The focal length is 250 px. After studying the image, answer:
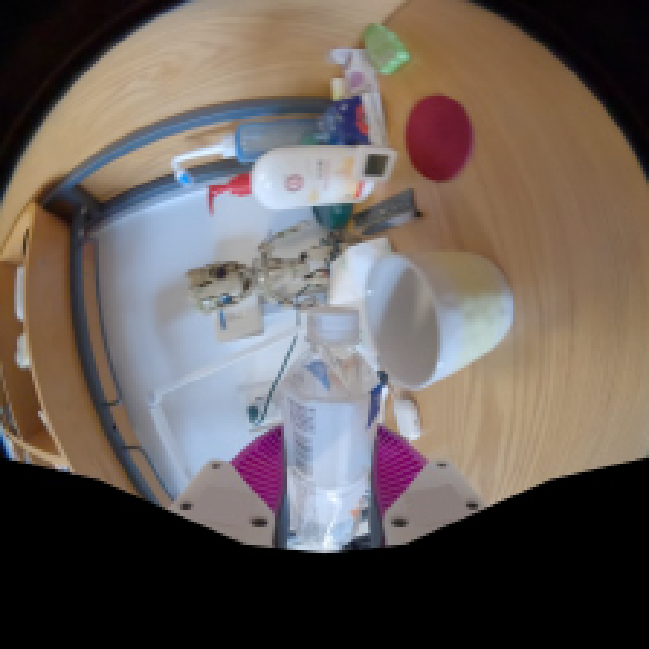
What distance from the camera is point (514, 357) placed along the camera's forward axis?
15.0 centimetres

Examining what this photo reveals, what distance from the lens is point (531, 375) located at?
134 millimetres

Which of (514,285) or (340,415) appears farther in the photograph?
(514,285)

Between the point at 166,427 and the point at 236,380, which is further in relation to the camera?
the point at 236,380

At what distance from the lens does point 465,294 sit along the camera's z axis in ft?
0.405

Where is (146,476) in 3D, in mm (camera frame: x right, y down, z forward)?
(-355, 304, 324)

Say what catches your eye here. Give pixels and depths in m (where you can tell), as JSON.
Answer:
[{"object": "round pink-red disc", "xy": [438, 131], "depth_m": 0.150}, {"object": "clear plastic water bottle", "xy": [325, 436]}, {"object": "thin dark utensil-like rod", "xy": [270, 392]}, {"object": "light wooden tabletop", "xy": [551, 204]}]

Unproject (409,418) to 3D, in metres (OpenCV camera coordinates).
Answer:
(0.108, 0.123, 0.297)

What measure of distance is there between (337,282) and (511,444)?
24.7cm

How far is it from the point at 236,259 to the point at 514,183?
447 mm

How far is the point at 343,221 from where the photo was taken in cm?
35.8

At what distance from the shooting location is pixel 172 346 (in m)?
0.420

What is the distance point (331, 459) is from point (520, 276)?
16.3 centimetres

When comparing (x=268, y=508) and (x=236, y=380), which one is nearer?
(x=268, y=508)

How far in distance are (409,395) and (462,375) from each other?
11.3cm

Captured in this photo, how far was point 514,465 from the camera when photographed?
147 millimetres

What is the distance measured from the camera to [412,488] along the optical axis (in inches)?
3.00

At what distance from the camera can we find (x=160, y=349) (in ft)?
1.355
